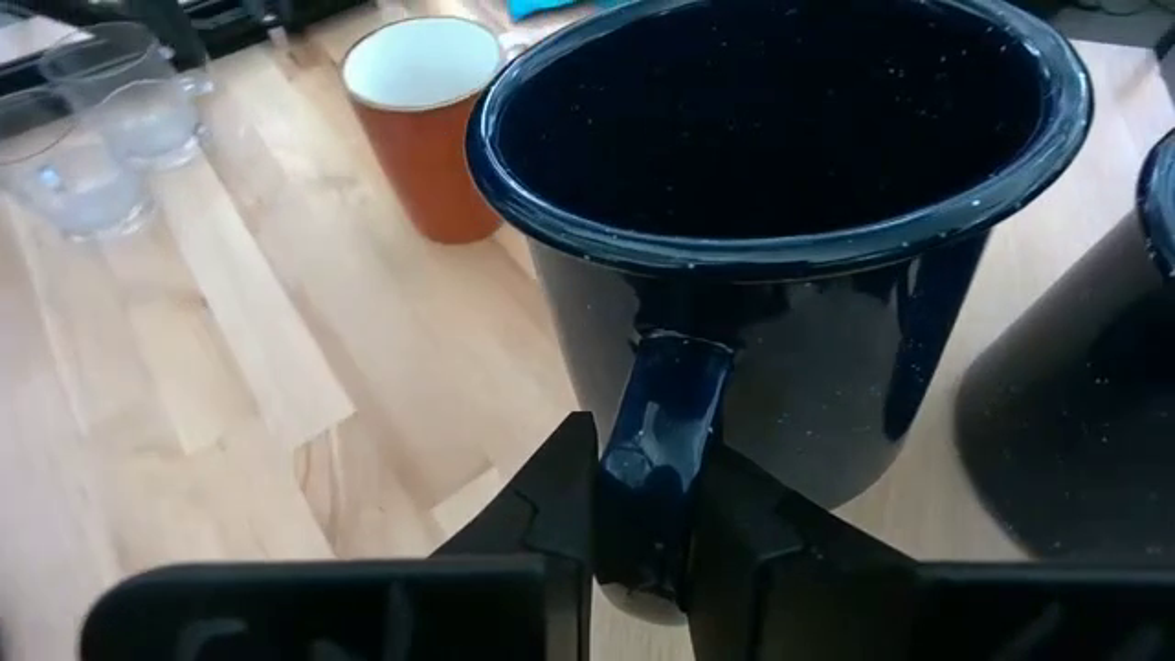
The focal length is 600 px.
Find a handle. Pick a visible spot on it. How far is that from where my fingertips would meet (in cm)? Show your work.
Where the fingertips would meet: pixel (641, 436), depth ≈ 10.9 cm
Handle: pixel (654, 452), depth ≈ 8.7 cm
Ahead = object depth − fingertip depth = 8.7 − 10.9 = -2.2 cm
Right of the fingertips ≈ 0.0 cm
Down from the fingertips ≈ -0.1 cm
Total distance = √(ahead² + right² + down²) = √((-2.2)² + 0.0² + (-0.1)²) = 2.2 cm
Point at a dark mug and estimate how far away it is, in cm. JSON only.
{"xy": [757, 162], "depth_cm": 16.2}
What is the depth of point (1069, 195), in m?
0.236
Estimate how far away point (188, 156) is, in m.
0.475
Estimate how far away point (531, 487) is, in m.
0.074
